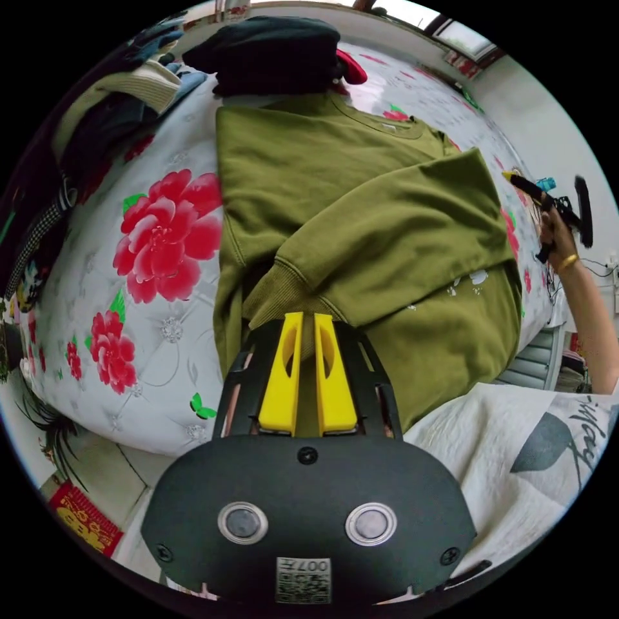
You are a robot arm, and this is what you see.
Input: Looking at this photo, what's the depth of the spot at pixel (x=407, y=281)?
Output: The spot at pixel (x=407, y=281) appears at a camera distance of 209 millimeters.
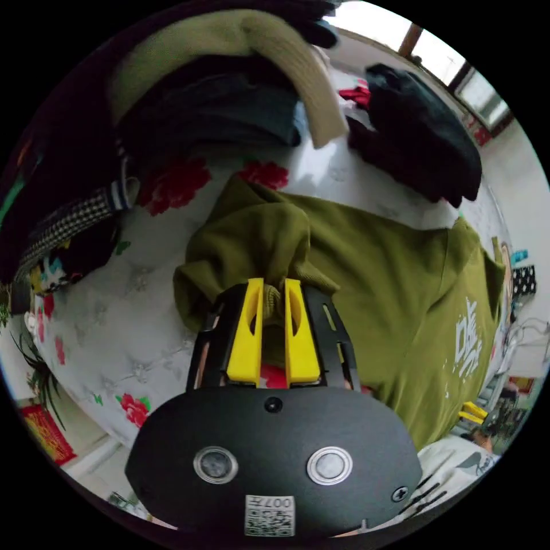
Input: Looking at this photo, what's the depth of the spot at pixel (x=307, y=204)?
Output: The spot at pixel (x=307, y=204) appears at a camera distance of 200 millimeters.
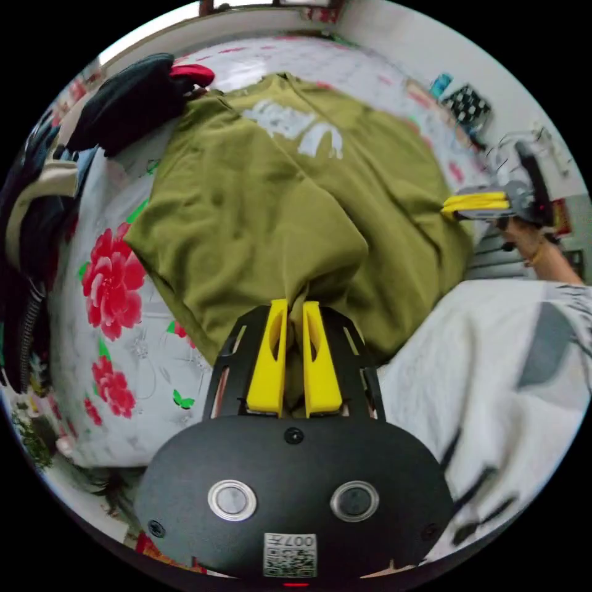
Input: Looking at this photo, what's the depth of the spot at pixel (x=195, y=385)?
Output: The spot at pixel (x=195, y=385) appears at a camera distance of 209 millimeters.
